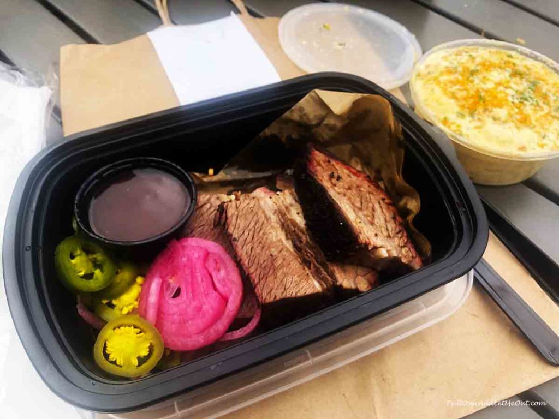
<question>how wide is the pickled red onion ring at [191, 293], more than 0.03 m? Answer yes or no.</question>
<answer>yes</answer>
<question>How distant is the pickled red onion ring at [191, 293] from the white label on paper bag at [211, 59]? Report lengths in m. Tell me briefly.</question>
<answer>About 0.214 m.</answer>
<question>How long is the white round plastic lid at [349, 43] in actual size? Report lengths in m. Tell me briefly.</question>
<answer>Approximately 0.105 m.</answer>
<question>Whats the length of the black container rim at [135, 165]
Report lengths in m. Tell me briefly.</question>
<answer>Maybe 0.063 m.</answer>
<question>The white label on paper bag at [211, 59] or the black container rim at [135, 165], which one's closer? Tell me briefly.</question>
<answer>The black container rim, by the look of it.</answer>
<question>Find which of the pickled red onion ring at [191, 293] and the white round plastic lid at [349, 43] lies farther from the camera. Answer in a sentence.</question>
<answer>The white round plastic lid is further away.</answer>
